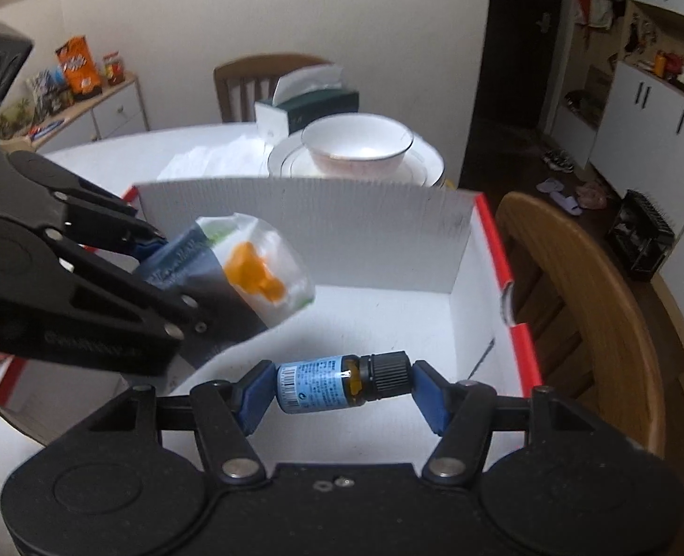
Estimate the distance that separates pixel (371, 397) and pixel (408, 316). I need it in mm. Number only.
160
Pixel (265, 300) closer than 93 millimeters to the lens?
no
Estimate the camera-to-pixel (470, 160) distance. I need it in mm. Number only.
2064
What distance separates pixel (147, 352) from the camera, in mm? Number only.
98
